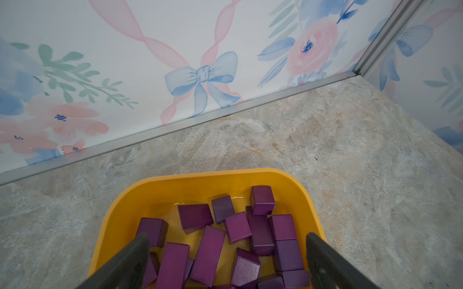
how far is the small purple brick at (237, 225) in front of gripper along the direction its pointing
8.5 cm
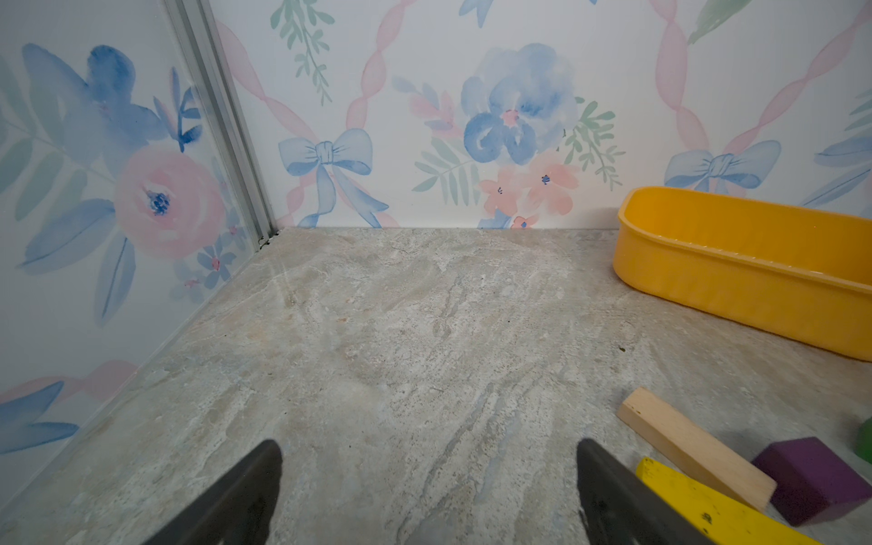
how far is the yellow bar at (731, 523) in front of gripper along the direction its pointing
2.3 cm
